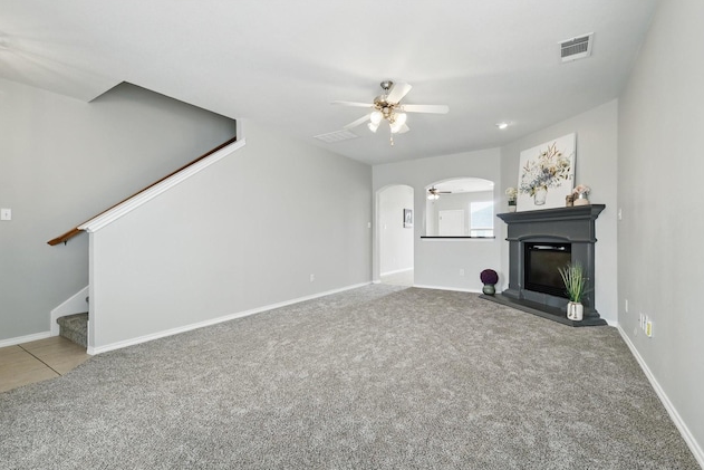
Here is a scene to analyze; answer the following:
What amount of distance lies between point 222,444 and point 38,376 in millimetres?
1950

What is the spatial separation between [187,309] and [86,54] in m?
2.59

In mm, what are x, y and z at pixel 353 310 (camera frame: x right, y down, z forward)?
(14, 1049, 4438)

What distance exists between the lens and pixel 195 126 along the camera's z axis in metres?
4.69

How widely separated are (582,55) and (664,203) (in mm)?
1480

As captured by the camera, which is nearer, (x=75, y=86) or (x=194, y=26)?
(x=194, y=26)

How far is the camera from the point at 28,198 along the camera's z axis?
3.32m

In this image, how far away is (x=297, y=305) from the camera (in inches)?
190

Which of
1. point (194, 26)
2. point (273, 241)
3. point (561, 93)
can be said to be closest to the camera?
point (194, 26)

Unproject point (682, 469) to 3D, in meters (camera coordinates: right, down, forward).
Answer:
(1.48, 1.05, 1.44)

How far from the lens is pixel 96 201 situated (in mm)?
3766

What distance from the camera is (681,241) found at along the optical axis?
1757 millimetres

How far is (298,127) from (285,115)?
47 cm

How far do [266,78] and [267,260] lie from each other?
2433 mm

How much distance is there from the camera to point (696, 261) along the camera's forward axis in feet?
5.12

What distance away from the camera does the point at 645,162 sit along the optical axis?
2.50 m

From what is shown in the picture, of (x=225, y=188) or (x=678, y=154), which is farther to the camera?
(x=225, y=188)

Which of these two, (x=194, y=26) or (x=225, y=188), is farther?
(x=225, y=188)

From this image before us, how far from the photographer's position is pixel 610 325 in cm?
368

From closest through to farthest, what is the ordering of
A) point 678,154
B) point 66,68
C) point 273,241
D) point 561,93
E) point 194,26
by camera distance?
point 678,154 < point 194,26 < point 66,68 < point 561,93 < point 273,241

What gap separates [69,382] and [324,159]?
4377mm

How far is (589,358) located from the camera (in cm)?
270

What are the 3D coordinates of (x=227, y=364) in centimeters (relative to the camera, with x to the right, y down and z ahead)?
(-103, 107, 265)
